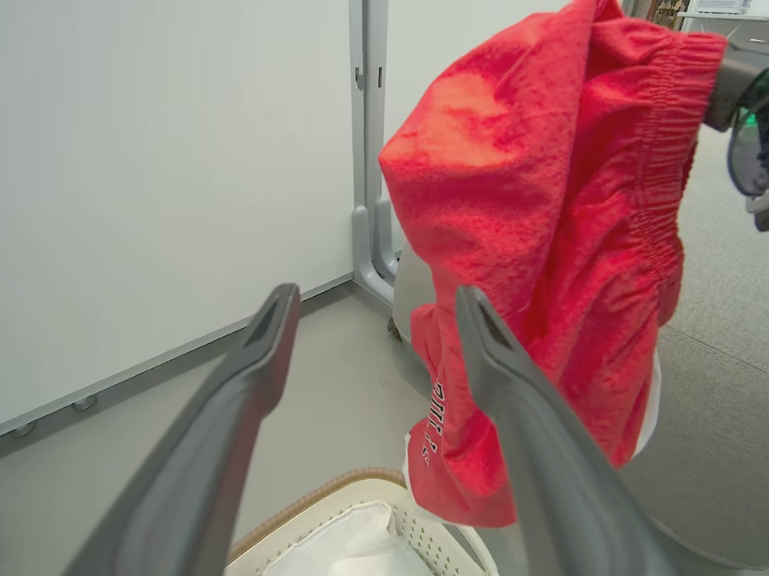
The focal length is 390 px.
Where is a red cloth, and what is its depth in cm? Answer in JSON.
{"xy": [538, 153], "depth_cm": 14.6}
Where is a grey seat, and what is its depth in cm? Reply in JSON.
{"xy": [748, 473], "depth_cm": 33.6}
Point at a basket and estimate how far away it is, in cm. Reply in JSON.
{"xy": [368, 485], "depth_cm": 43.0}
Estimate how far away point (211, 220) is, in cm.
63.4
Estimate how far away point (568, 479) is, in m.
0.06
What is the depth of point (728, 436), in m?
0.34
